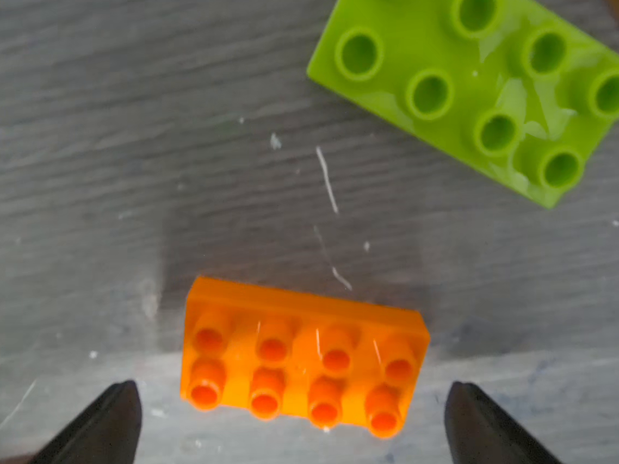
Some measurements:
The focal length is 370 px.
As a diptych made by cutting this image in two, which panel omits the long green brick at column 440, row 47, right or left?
left
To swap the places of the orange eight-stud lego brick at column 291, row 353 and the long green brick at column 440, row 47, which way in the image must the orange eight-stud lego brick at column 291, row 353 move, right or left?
right
